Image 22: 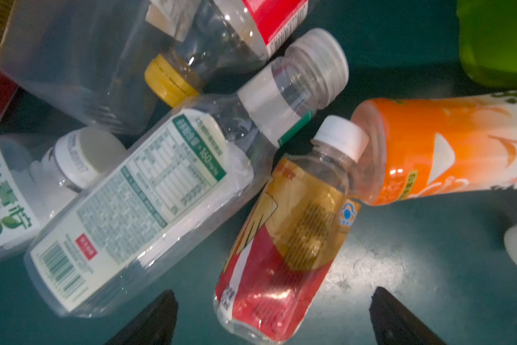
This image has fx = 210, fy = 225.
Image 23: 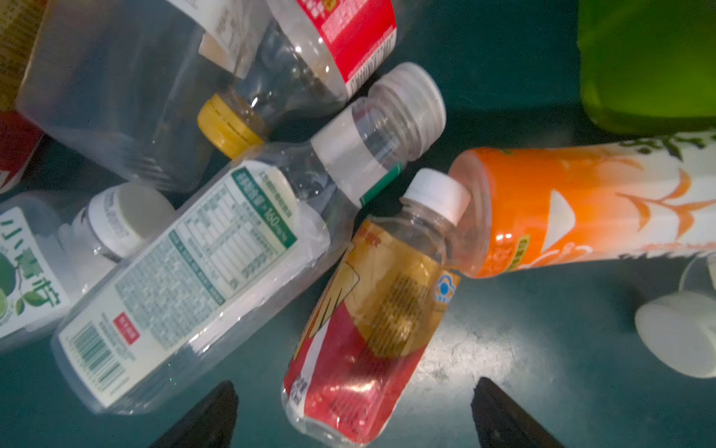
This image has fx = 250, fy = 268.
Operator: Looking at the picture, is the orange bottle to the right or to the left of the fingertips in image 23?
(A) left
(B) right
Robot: B
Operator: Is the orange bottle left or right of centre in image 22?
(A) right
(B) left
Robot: A
